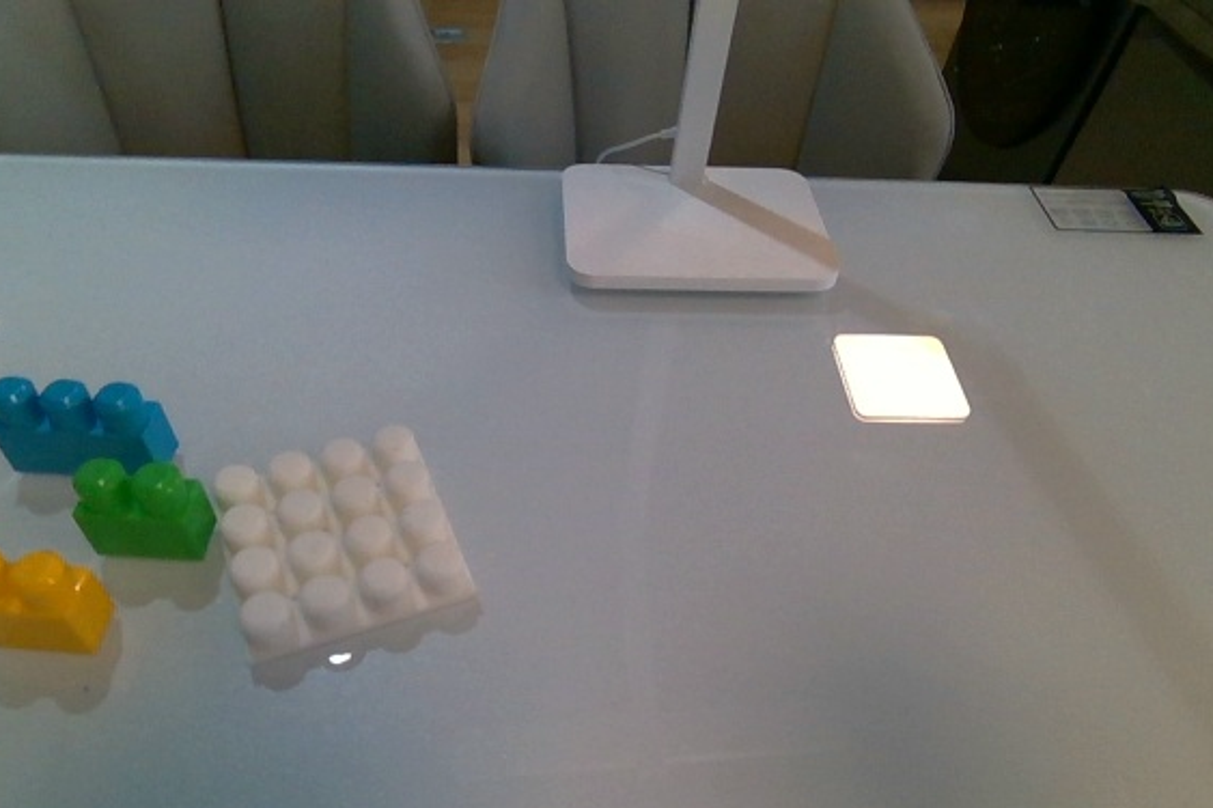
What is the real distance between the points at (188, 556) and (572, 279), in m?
0.372
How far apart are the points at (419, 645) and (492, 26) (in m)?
0.644
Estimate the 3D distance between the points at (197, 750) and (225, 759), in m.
0.016
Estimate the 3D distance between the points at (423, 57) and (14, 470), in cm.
56.7
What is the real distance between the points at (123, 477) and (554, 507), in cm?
24.6
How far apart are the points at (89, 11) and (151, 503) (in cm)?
65.6
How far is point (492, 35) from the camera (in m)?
0.806
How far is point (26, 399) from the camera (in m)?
0.502
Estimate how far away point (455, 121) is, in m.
0.840
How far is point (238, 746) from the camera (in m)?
0.429
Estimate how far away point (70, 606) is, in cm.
43.3
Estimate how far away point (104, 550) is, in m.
0.495
